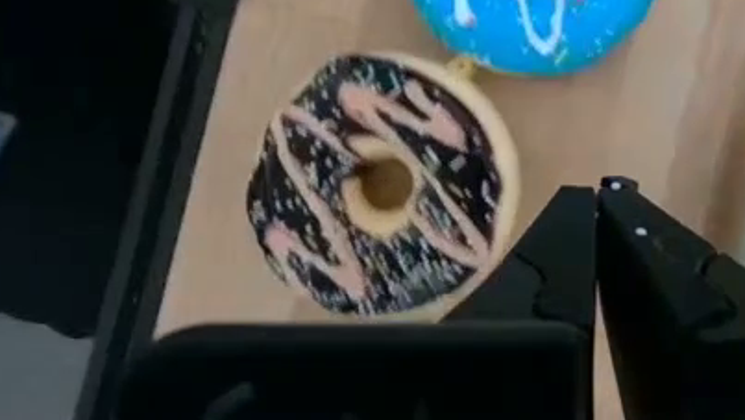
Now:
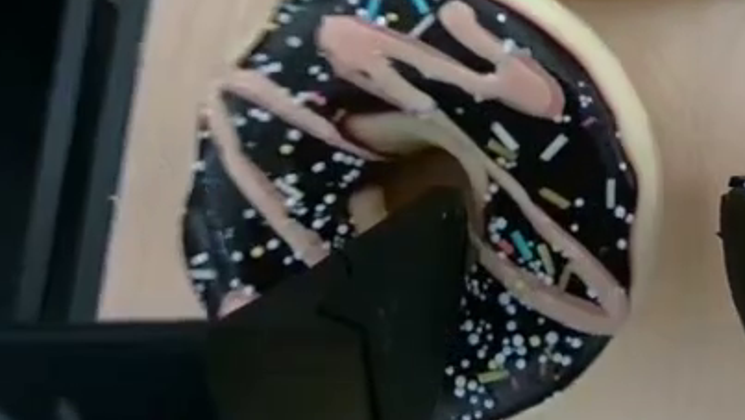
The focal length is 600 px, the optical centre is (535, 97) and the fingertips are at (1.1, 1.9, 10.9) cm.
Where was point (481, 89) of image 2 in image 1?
[422, 129]
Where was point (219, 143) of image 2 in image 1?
[276, 143]
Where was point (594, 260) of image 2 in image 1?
[472, 224]
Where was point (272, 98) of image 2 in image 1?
[309, 123]
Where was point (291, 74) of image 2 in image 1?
[320, 111]
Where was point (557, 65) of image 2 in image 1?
[463, 120]
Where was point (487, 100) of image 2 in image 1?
[424, 135]
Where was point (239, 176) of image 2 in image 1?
[285, 162]
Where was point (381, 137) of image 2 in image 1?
[365, 150]
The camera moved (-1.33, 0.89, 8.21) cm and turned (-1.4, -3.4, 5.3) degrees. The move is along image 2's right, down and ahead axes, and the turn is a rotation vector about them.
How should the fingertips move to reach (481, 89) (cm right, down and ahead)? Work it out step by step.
In image 1: (422, 129)
Lens distortion: small
With the camera's turn undone = (422, 129) rotated by (1.4, 3.4, -5.3) degrees = (461, 123)
Parallax in y = 123 - 89 = 34 px
Pixels from centre = 123 - 97 = 26 px
Depth = (focal length × move down - pixels from centre × move ahead) / parallax = (600 × 0.89 - 26 × 8.21) / 34 = (534 - 213.46) / 34 = 320.54 / 34 = 9.4 cm
Right of the camera = (x - centre x) × depth / focal length = (481 - 535) × 9.4 / 600 = -0.8 cm
Down from the camera = (y - centre y) × depth / focal length = (89 - 97) × 9.4 / 600 = -0.1 cm
Offset = (right, down, depth) - fingertips = (-0.8, -0.1, 9.4) - (1.1, 1.9, 10.9) = (-1.9, -2.0, -1.5) cm
If I closed now, would that point be between the fingertips? no
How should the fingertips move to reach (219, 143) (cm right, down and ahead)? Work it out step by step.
In image 1: (276, 143)
Lens distortion: small
With the camera's turn undone = (276, 143) rotated by (1.4, 3.4, -5.3) degrees = (322, 149)
Parallax in x = 322 - 219 = 103 px
Pixels from centre = 322 - 535 = -213 px
Depth = (focal length × move right - pixels from centre × move ahead) / parallax = (600 × (-1.33) - (-213) × 8.21) / 103 = (-798 - (-1748.73)) / 103 = 950.73 / 103 = 9.2 cm
Right of the camera = (x - centre x) × depth / focal length = (219 - 535) × 9.2 / 600 = -4.8 cm
Down from the camera = (y - centre y) × depth / focal length = (143 - 97) × 9.2 / 600 = 0.7 cm
Offset = (right, down, depth) - fingertips = (-4.8, 0.7, 9.2) - (1.1, 1.9, 10.9) = (-5.9, -1.2, -1.7) cm
If I closed now, would that point be between the fingertips? no
